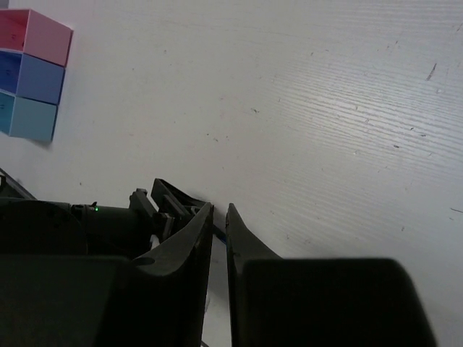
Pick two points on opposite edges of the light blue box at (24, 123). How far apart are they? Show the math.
Real size ≈ 7.1 cm
Endpoints: (23, 137), (28, 99)
Size in pixels = √((28 - 23)² + (137 - 99)²) = 38 px
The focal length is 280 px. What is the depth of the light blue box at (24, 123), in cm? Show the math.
Depth = focal length · real size / size in pixels = 280 · 7.1 / 38 = 52.3 cm
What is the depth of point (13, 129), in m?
0.503
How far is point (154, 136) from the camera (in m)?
0.415
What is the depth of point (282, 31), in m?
0.315
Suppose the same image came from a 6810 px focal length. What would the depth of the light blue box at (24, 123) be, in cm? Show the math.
Depth = focal length · real size / size in pixels = 6810 · 7.1 / 38 = 1272.4 cm
